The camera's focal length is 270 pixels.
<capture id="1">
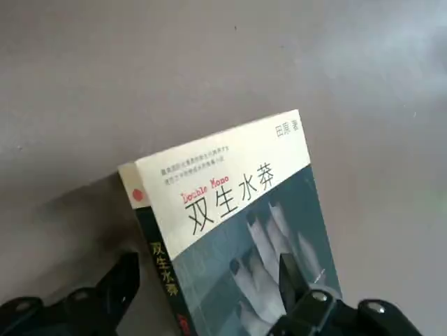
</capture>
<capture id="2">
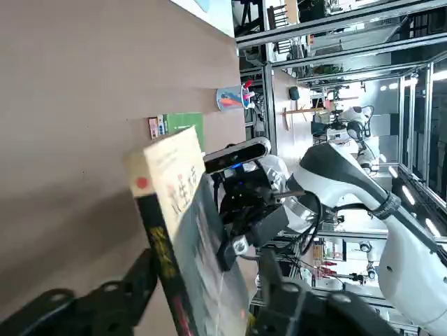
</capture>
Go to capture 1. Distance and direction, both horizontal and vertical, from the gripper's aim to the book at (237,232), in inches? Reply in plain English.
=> 0.6 in right and 0.5 in up.
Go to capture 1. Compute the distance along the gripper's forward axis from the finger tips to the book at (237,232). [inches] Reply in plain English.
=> Approximately 0.5 in.
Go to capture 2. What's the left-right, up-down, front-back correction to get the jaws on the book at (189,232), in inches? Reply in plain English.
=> Roughly 0.5 in left, 0.6 in up and 0.2 in forward.
